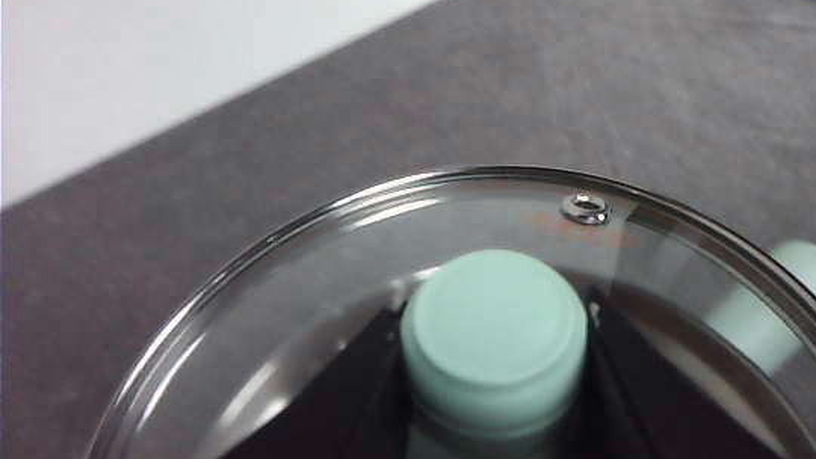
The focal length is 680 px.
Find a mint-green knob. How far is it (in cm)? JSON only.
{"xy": [494, 325], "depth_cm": 10.8}
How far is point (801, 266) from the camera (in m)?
0.255
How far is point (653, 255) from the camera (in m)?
0.178
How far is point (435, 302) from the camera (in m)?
0.111
